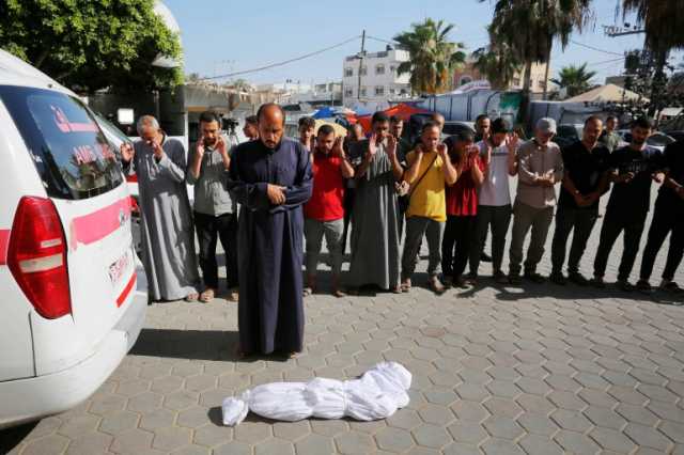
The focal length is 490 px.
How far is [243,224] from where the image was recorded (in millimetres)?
3584

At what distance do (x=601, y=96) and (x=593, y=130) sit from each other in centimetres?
2656

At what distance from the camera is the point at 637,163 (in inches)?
206

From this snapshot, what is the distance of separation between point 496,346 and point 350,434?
1.77m

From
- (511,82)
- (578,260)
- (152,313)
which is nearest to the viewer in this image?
(152,313)

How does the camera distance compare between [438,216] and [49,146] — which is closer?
[49,146]

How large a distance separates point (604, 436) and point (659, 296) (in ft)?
10.6

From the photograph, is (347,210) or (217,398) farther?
(347,210)

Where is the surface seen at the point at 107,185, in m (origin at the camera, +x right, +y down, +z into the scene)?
(-1.38, -0.25, 2.87)

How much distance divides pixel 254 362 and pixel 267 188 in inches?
53.1

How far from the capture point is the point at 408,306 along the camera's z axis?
197 inches

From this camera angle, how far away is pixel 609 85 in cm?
2934

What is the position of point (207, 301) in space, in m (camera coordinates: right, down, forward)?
(-1.38, 0.76, 4.99)

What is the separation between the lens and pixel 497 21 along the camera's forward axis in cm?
2686

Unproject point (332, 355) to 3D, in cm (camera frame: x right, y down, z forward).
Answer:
(-7, 102, 388)

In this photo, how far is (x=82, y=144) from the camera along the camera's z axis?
2729 mm

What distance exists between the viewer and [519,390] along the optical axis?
3396 mm

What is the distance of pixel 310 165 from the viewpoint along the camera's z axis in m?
3.74

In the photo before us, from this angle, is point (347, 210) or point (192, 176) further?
point (347, 210)

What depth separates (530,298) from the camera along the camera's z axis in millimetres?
5262

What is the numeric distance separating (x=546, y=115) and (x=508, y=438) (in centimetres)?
2826

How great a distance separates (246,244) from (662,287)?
15.8ft

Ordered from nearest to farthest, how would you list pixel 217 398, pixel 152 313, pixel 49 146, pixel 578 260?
pixel 49 146 < pixel 217 398 < pixel 152 313 < pixel 578 260
